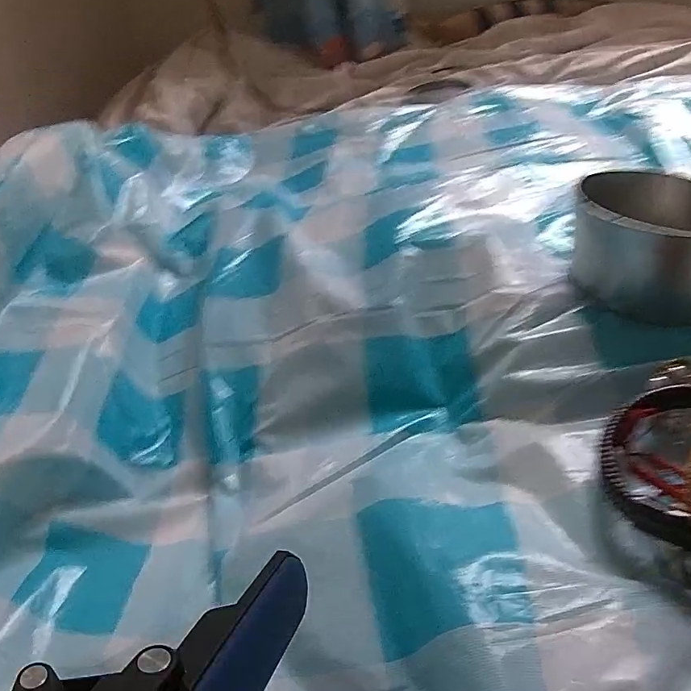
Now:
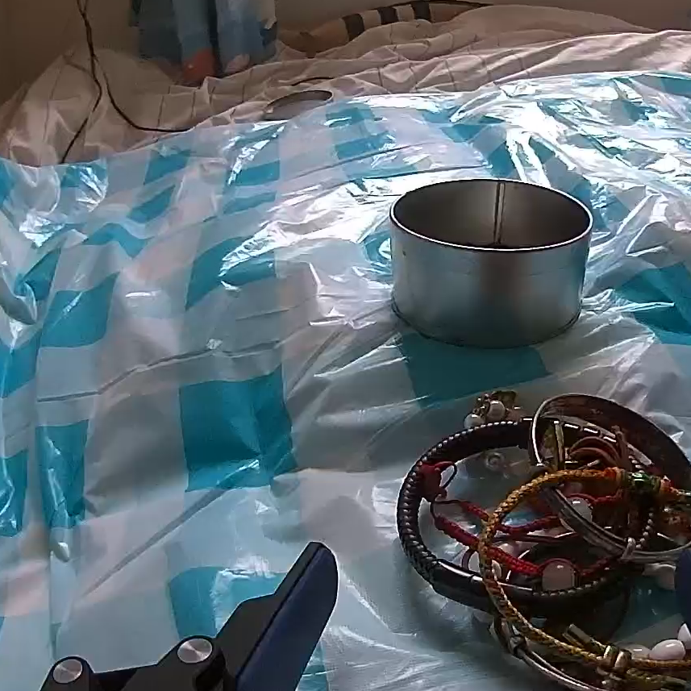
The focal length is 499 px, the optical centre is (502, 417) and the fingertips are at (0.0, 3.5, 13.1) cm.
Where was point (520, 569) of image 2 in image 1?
out of view
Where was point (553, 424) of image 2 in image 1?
out of view
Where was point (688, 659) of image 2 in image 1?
out of view
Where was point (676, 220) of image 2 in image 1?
out of view
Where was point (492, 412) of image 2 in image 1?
[675, 376]
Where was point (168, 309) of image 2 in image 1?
[342, 269]
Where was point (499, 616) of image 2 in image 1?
[690, 549]
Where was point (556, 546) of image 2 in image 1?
out of view
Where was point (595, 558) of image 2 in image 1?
out of view
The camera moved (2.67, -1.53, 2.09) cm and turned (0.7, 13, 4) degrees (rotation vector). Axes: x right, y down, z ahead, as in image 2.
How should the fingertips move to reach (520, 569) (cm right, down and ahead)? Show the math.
Match in image 1: out of view, so can't triangulate
Depth ≈ 14.1 cm
Right of the camera = (x - centre x) · depth / focal length = (520 - 502) · 14.1 / 499 = 0.5 cm
Down from the camera = (y - centre y) · depth / focal length = (569 - 417) · 14.1 / 499 = 4.3 cm
Offset = (right, down, depth) - fingertips = (0.5, 4.3, 14.1) - (0.0, 3.5, 13.1) = (0.5, 0.8, 1.0) cm
Between the fingers? maybe
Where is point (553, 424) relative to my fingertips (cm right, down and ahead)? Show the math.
Match in image 1: out of view, so can't triangulate
Depth ≈ 16.3 cm
Right of the camera = (x - centre x) · depth / focal length = (553 - 502) · 16.3 / 499 = 1.7 cm
Down from the camera = (y - centre y) · depth / focal length = (424 - 417) · 16.3 / 499 = 0.2 cm
Offset = (right, down, depth) - fingertips = (1.7, 0.2, 16.3) - (0.0, 3.5, 13.1) = (1.7, -3.3, 3.2) cm
Between the fingers? no
